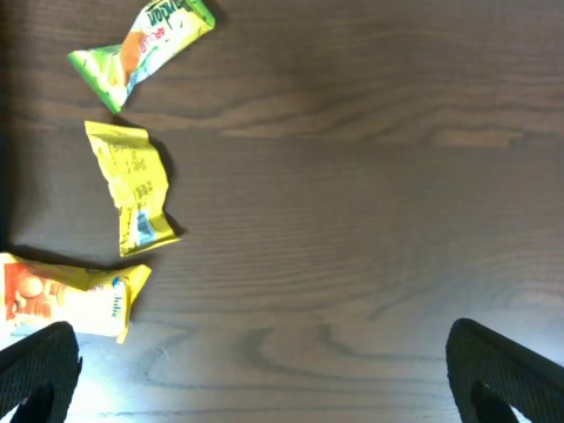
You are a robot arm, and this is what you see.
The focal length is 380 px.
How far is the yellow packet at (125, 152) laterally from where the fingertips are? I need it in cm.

10.6 left

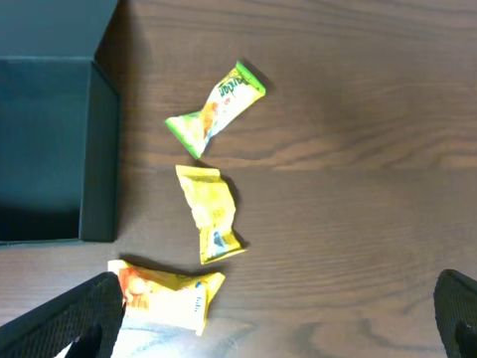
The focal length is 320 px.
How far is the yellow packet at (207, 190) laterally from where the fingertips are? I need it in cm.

7.4 left

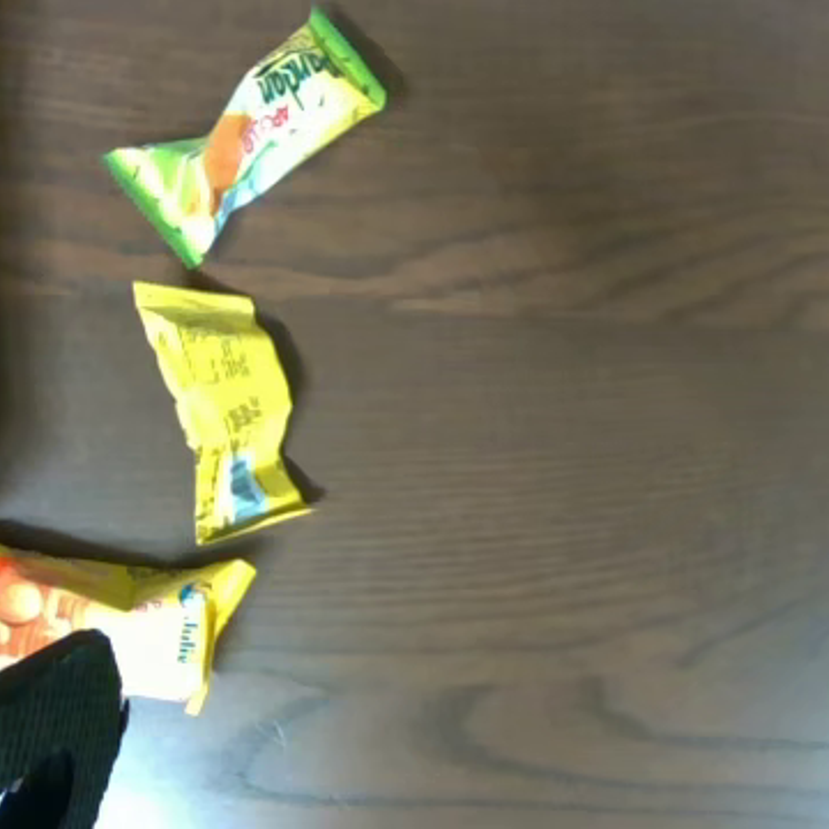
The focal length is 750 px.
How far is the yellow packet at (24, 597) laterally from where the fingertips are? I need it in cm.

17.3 left

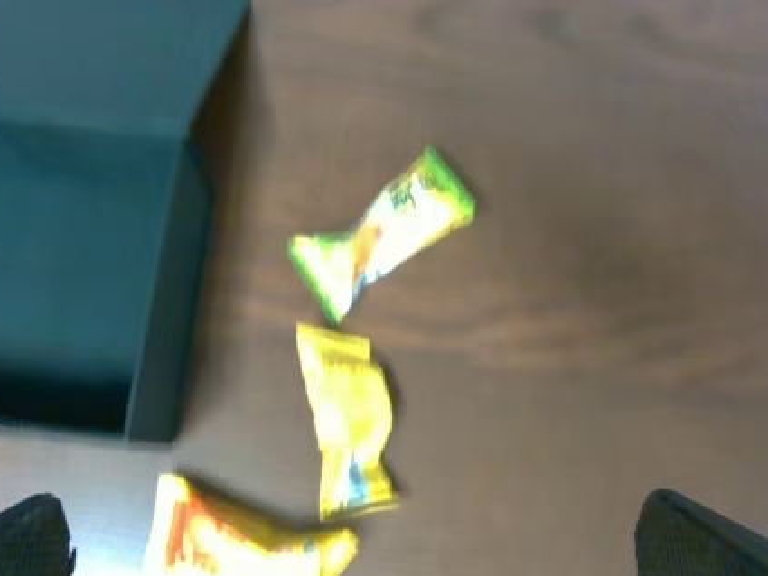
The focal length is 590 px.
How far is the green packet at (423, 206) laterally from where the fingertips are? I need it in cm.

5.0 right

